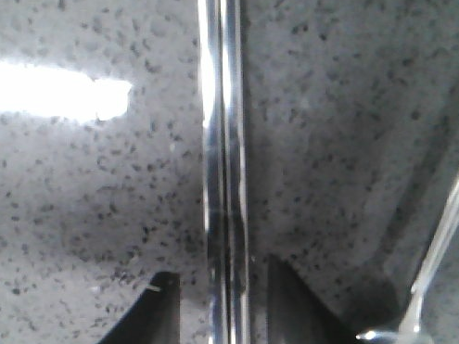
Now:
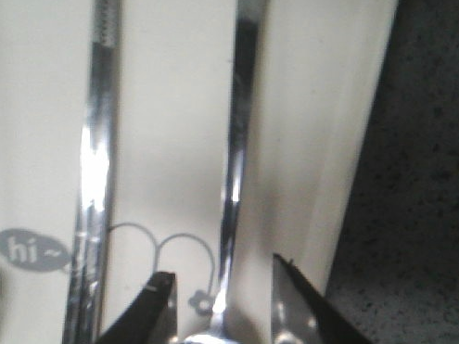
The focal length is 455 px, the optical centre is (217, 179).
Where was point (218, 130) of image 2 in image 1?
out of view
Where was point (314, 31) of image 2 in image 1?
out of view
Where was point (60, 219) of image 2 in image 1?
out of view
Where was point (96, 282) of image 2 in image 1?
out of view
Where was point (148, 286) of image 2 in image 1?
on the gripper
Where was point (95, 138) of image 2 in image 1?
out of view
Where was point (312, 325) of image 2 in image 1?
on the gripper
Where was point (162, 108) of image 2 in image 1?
out of view
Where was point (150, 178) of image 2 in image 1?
out of view
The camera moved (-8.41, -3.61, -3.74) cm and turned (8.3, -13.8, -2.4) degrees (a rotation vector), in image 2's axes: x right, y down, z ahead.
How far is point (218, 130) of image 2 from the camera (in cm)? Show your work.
In image 1: out of view, so can't triangulate
Depth ≈ 15.6 cm
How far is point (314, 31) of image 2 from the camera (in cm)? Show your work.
In image 1: out of view, so can't triangulate
Depth ≈ 14.3 cm
